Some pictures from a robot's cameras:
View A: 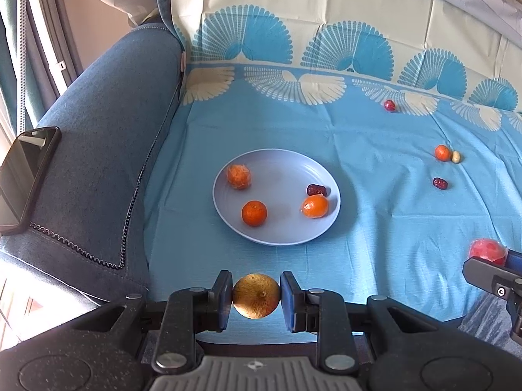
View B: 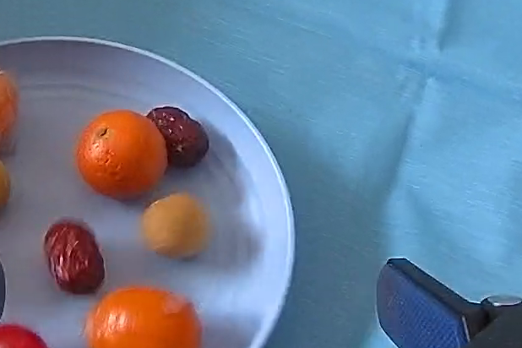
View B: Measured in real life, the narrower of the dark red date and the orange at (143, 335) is the dark red date.
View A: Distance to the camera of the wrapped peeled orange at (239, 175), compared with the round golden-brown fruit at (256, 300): farther.
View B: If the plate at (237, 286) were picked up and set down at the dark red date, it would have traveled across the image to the left.
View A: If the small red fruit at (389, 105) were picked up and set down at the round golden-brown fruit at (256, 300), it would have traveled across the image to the left.
